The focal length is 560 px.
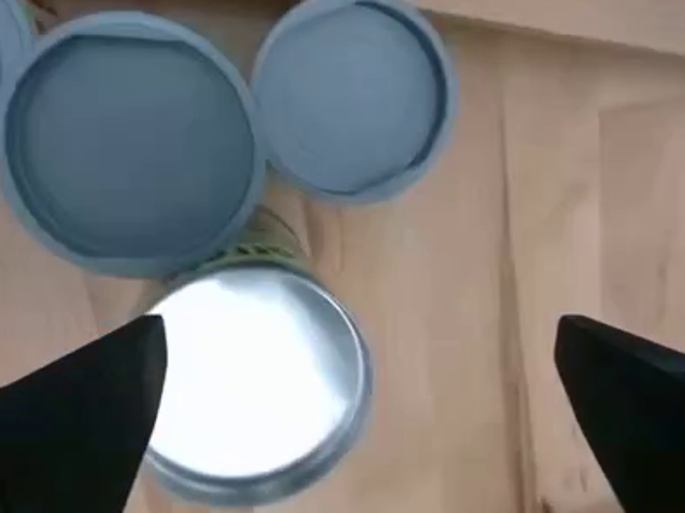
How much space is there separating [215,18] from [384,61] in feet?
0.237

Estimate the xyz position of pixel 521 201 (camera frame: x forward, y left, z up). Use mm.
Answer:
(257, -81, 25)

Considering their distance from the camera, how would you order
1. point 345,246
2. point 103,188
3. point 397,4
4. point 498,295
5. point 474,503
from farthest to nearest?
point 474,503, point 498,295, point 345,246, point 397,4, point 103,188

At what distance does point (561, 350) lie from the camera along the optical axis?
0.110m

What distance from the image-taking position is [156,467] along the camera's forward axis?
0.144 m

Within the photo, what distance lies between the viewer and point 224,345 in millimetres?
142

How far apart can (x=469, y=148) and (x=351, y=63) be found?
88 millimetres

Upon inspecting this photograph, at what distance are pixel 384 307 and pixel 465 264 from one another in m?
0.042

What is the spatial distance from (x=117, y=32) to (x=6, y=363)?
15.4 centimetres

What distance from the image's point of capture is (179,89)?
5.56 inches

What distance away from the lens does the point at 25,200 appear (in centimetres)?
13.4

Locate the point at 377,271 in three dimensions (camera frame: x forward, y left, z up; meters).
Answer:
(0.249, -0.015, -0.006)

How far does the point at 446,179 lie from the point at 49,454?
205 millimetres

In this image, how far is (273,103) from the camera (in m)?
0.169

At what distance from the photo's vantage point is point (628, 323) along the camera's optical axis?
290 millimetres

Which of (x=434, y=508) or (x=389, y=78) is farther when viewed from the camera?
(x=434, y=508)

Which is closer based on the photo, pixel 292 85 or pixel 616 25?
pixel 292 85

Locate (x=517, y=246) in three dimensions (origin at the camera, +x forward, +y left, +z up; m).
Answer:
(0.263, -0.081, 0.005)

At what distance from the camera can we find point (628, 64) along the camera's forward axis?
0.251 meters

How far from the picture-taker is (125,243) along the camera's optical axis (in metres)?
0.147

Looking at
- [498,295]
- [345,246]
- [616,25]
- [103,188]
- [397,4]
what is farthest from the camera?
[498,295]

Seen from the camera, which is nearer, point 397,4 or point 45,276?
point 397,4

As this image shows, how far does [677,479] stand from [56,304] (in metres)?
0.212
